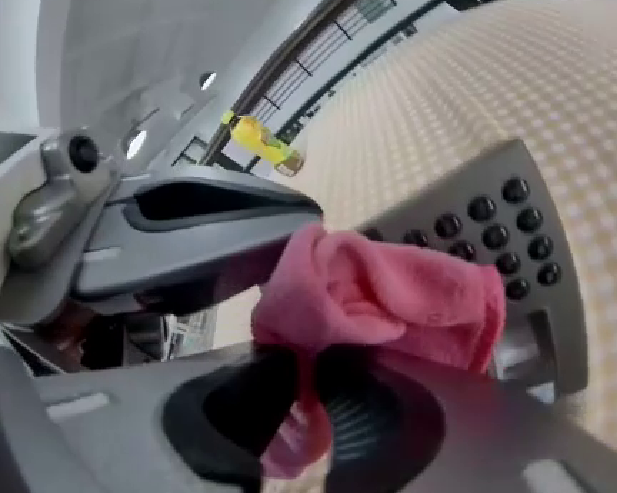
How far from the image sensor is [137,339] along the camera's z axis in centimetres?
10.2

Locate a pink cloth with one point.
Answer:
(380,292)

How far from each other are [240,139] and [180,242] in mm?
473

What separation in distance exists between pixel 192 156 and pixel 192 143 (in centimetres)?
39.6

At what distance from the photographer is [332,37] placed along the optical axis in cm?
423.5

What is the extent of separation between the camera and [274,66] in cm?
63.9

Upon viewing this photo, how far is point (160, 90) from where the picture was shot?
3.240 metres

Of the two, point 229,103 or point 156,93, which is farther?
point 229,103

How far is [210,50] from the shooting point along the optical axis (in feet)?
13.136

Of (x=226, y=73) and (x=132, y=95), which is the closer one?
(x=132, y=95)

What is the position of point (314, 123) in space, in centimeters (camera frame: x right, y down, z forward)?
(1.9, -38.6, 61.4)

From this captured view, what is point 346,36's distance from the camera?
165.44 inches

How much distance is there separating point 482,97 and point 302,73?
677.9 cm

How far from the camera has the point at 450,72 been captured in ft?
0.790

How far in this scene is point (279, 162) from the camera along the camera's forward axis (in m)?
0.522

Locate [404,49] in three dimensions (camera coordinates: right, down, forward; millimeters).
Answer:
(237, -480, 378)

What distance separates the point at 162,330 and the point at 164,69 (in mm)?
6119

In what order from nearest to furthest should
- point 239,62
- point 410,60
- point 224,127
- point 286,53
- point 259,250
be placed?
point 259,250
point 410,60
point 286,53
point 224,127
point 239,62
